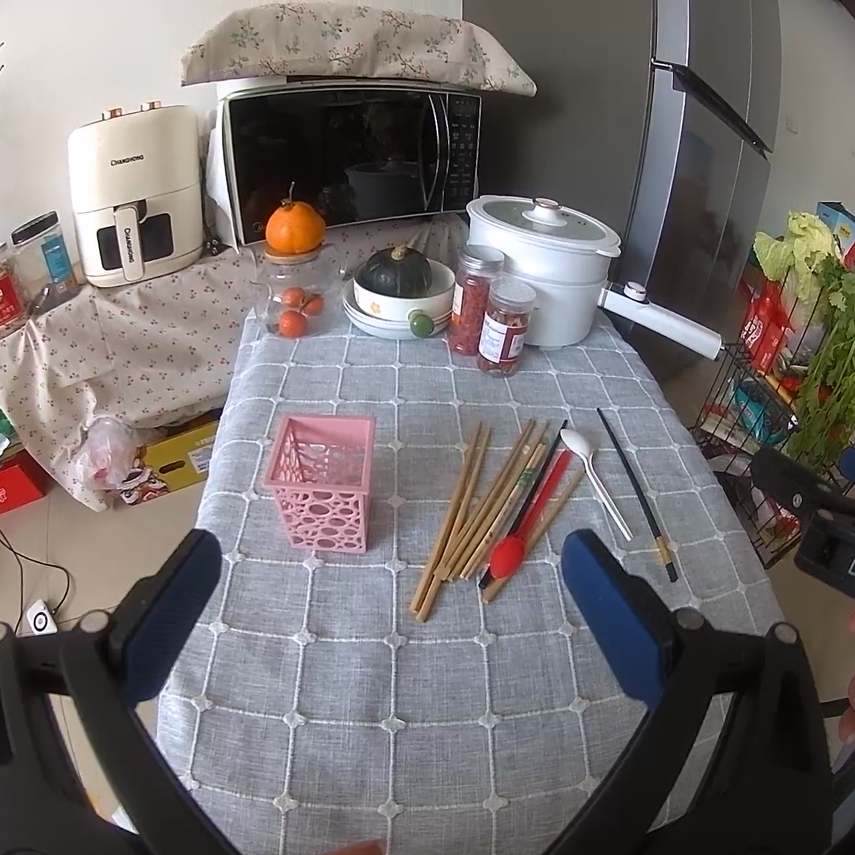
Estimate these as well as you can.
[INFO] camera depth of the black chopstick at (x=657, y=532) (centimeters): 33.7
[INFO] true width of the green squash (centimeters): 10.1
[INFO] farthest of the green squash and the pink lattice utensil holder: green squash
